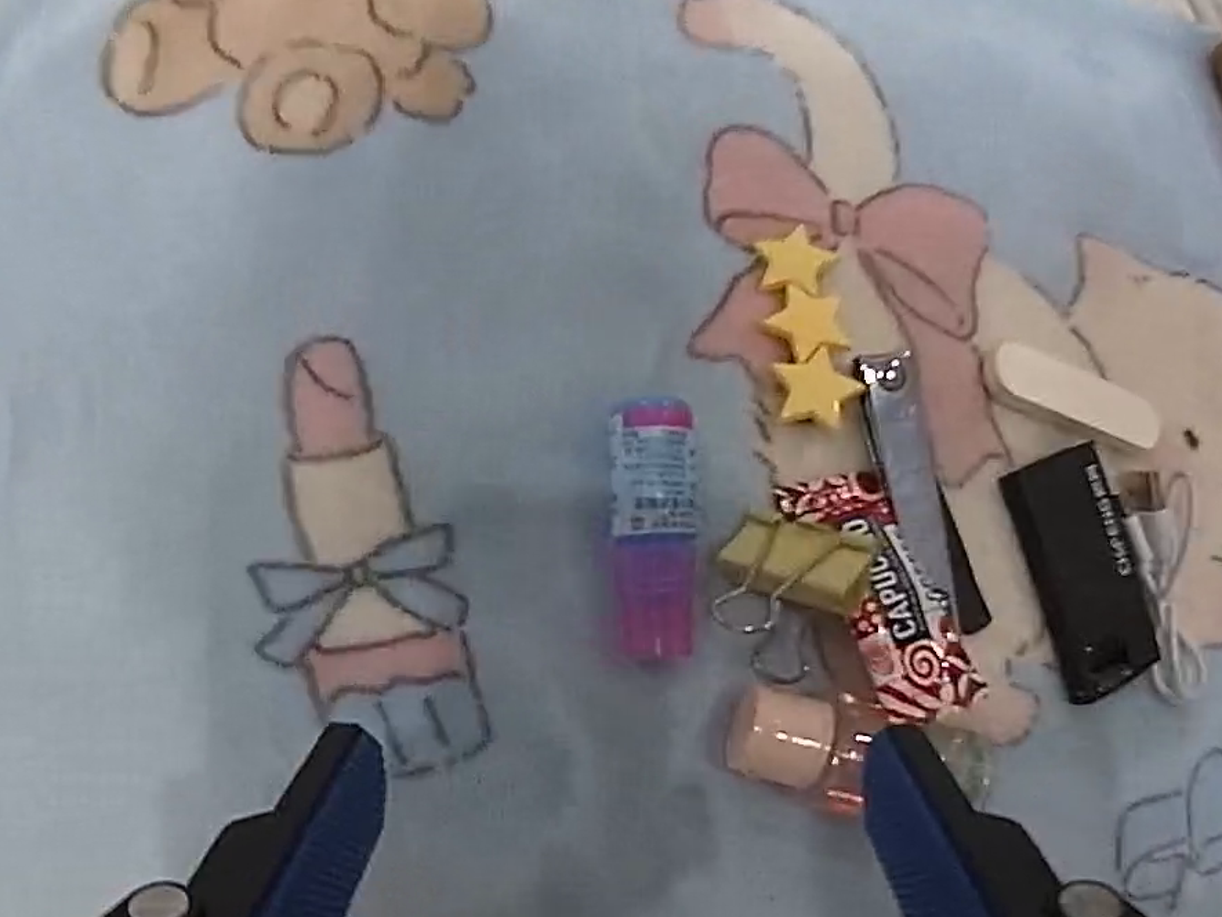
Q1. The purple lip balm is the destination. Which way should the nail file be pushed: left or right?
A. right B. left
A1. B

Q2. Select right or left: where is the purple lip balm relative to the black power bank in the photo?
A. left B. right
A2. A

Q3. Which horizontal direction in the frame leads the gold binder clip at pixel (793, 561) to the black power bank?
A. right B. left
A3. A

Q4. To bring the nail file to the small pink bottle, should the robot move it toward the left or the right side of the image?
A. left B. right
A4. A

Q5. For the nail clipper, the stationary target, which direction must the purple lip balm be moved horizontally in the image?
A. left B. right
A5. B

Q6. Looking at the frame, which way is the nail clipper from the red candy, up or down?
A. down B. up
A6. B

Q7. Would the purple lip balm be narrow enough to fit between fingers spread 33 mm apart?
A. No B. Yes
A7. B

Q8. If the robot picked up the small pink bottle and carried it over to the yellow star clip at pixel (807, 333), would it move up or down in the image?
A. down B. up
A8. B

